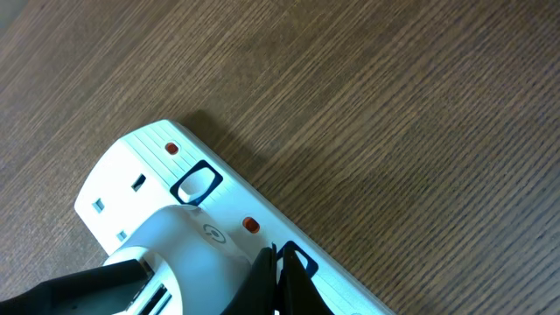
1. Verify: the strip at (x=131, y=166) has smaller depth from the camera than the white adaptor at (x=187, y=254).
no
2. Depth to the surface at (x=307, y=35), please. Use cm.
14.7 cm
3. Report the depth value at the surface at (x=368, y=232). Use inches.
4.8 in
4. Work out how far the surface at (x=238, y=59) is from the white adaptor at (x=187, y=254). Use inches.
4.4 in
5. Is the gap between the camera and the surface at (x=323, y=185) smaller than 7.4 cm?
no
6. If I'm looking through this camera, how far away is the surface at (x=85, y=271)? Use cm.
7.1 cm
